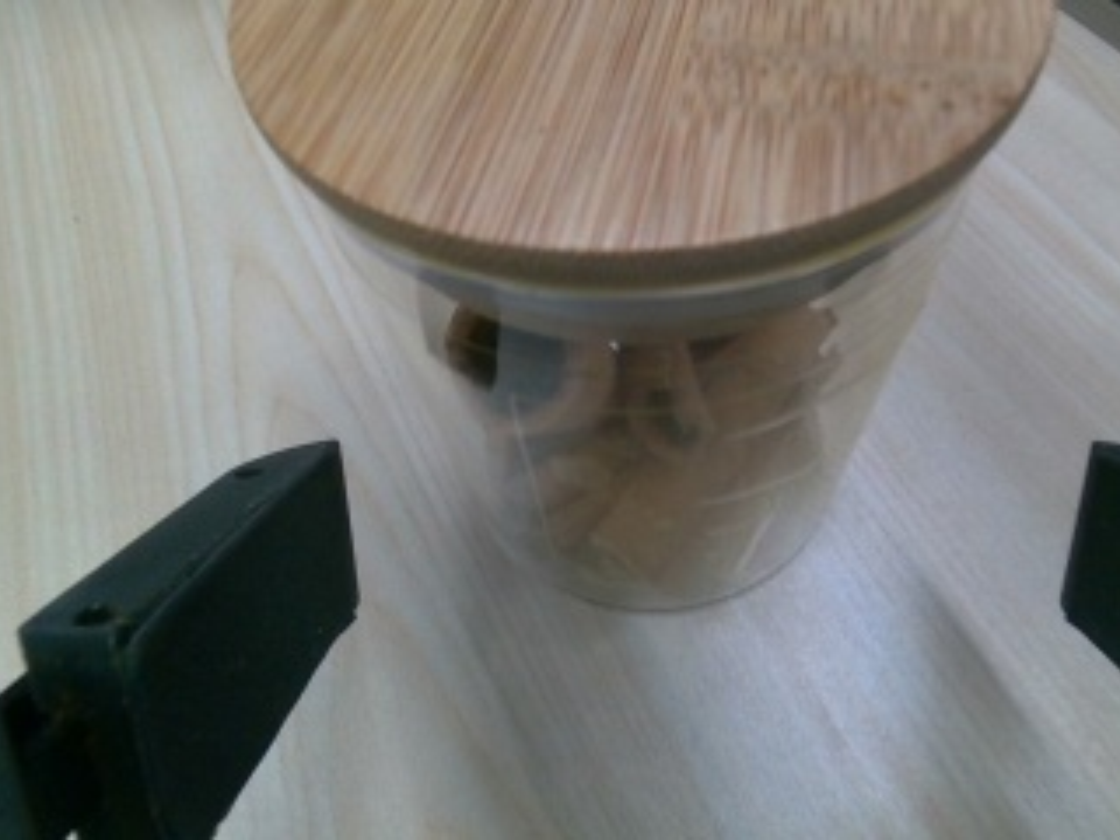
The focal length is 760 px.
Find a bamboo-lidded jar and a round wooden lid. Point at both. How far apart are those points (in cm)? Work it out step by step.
Bamboo-lidded jar: at (652, 176), depth ≈ 4.9 cm
Round wooden lid: at (600, 145), depth ≈ 5.1 cm
Difference in the image plane ≈ 0.4 cm
Depth difference = 5.1 - 4.9 = 0.2 cm
Total distance = √(difference in the image plane² + depth difference²) = √(0.4² + 0.2²) = 0.4 cm
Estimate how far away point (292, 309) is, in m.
0.155
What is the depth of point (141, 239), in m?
0.166
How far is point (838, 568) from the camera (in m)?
0.124
